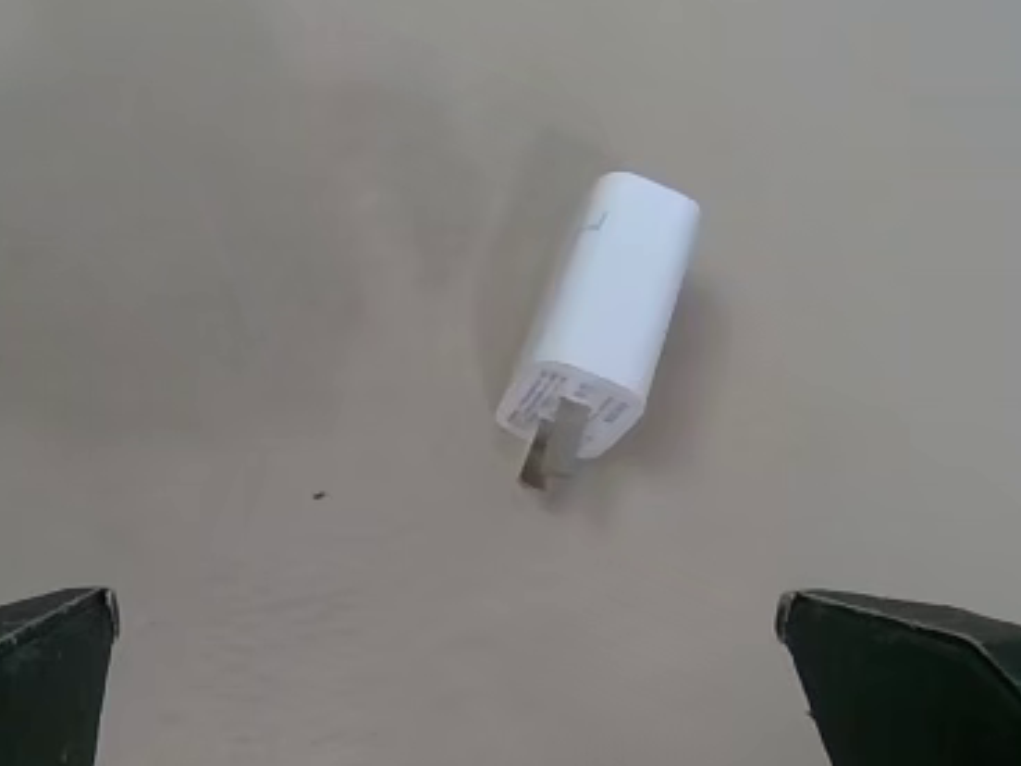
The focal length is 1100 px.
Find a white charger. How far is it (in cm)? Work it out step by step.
Location: (578, 392)
Edge pixels: (538, 485), (665, 186)
Apparent size = sqrt((665 - 538)^2 + (485 - 186)^2) = 325 px
Actual size: about 6.9 cm
Depth = focal length * actual size / apparent size = 1100 * 6.9 / 325 = 23.4 cm
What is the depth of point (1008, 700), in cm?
7.1
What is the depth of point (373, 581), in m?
0.226
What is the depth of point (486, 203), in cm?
25.7
